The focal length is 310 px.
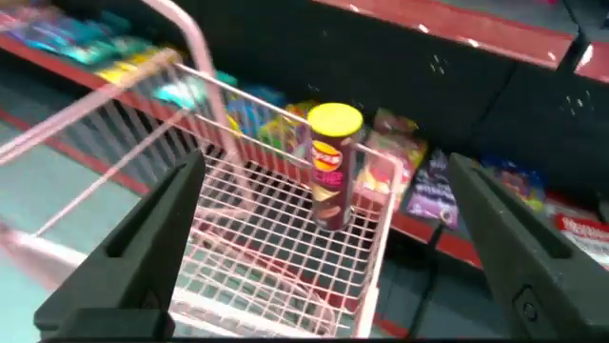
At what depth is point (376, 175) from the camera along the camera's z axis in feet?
2.400

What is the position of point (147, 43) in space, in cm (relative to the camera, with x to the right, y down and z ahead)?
(-53.7, -46.7, 106.1)

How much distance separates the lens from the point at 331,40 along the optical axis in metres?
0.818

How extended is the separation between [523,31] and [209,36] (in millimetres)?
866

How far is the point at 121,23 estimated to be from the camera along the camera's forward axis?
110.0 cm

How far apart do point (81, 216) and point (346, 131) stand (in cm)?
118.8

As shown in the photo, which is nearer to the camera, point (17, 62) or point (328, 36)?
point (328, 36)

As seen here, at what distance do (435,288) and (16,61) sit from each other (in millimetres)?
2317

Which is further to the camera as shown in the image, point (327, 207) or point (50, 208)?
point (50, 208)

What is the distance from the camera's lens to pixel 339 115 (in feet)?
1.367

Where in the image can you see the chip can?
(331, 167)

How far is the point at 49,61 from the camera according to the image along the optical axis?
1022 millimetres

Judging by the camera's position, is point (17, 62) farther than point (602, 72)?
Yes

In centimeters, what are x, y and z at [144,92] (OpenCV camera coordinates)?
(-46.7, -25.0, 90.3)

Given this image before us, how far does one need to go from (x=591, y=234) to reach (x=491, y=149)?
0.279 m

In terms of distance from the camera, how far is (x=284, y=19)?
837mm

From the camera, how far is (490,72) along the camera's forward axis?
0.699m

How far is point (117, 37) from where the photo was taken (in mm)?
1073
